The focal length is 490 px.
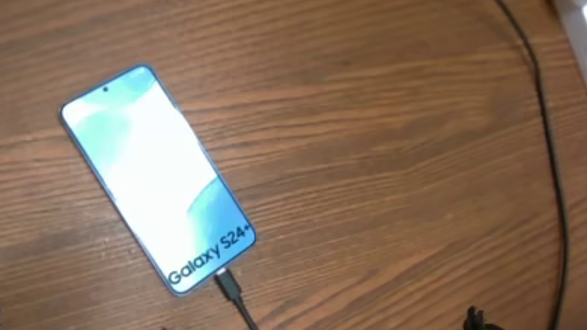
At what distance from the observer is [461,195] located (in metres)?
0.452

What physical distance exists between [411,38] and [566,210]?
220mm

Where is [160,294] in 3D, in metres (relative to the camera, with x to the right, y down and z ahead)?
(-0.094, 0.091, 0.335)

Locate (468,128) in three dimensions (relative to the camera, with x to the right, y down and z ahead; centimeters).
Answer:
(15.8, -3.3, 47.0)

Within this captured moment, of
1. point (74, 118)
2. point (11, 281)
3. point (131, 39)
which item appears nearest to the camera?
point (11, 281)

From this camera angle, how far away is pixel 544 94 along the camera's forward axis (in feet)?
1.673

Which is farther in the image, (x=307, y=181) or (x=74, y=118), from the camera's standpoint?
(x=307, y=181)

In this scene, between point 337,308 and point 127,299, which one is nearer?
point 127,299

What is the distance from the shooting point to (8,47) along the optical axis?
324 mm

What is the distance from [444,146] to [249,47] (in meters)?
0.196

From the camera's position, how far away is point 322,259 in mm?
388

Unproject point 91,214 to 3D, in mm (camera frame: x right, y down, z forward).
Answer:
(-141, 35, 326)

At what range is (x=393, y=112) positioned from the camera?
1.446 ft

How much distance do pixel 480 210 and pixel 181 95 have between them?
0.282m

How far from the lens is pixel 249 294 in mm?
360

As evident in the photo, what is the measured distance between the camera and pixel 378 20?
1.488 ft

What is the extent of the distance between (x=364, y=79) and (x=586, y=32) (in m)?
0.253

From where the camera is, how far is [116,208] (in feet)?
1.093

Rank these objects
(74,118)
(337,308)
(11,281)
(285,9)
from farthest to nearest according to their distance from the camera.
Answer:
(285,9), (337,308), (74,118), (11,281)

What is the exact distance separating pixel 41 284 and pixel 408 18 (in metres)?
0.381

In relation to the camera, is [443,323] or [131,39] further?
[443,323]

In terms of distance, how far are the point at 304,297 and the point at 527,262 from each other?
0.725 feet

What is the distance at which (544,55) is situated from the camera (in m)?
0.525
